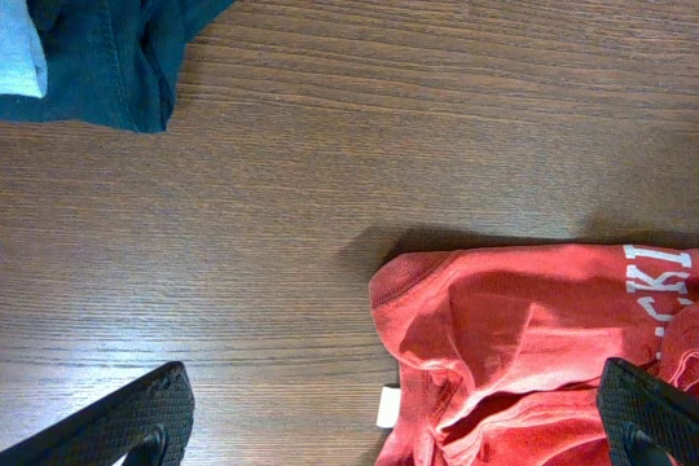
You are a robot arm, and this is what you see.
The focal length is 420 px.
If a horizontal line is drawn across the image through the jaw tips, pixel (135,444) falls below it.
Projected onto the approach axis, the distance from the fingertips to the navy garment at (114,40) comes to 0.12m.
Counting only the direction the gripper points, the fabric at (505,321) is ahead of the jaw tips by 0.12m.
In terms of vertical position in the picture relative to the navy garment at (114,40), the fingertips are further down.
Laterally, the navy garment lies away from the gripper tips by 0.12m to the left.
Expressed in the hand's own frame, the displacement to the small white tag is 0.01m to the left, 0.15m down and 0.14m forward.
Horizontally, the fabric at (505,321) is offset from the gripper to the right.
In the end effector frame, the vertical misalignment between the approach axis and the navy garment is 0.07m up.
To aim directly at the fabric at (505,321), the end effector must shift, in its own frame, down.
